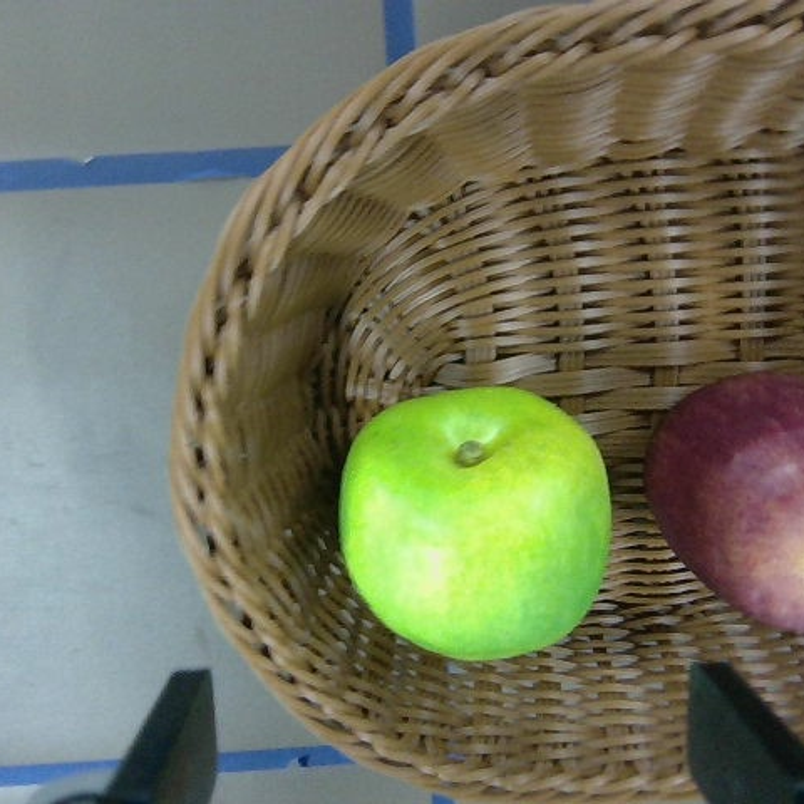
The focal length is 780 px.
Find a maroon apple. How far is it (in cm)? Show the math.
Location: (784, 484)
Endpoints: (783, 376), (783, 628)
Apparent size = 628 - 376 = 252 px
Actual size ≈ 7.8 cm
Depth = focal length × actual size / apparent size = 780 × 7.8 / 252 = 24.1 cm
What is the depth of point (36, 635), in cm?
30.5
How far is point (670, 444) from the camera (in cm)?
25.5
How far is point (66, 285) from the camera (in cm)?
27.1
